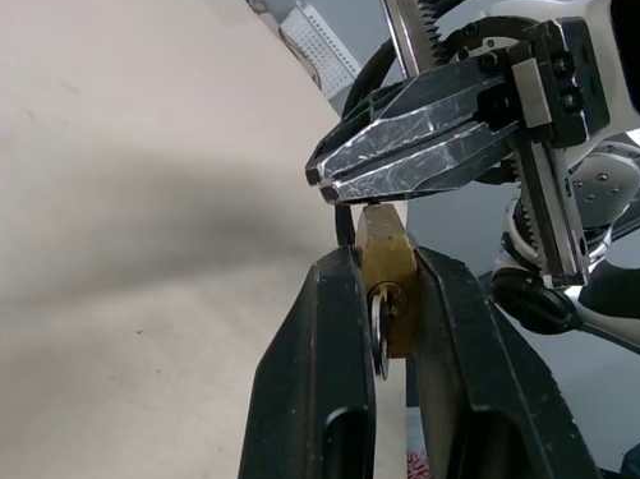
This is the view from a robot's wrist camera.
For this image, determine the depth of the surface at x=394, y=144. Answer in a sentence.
The estimated depth of the surface at x=394, y=144 from the camera is 0.111 meters.
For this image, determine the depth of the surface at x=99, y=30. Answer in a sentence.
The estimated depth of the surface at x=99, y=30 from the camera is 0.319 meters.
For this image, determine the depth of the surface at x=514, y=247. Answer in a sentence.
The estimated depth of the surface at x=514, y=247 from the camera is 0.370 meters.
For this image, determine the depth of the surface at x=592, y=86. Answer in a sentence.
The estimated depth of the surface at x=592, y=86 from the camera is 0.138 meters.
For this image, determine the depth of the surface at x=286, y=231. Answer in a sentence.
The estimated depth of the surface at x=286, y=231 from the camera is 0.372 meters.
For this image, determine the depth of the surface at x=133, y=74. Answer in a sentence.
The estimated depth of the surface at x=133, y=74 from the camera is 0.323 meters.
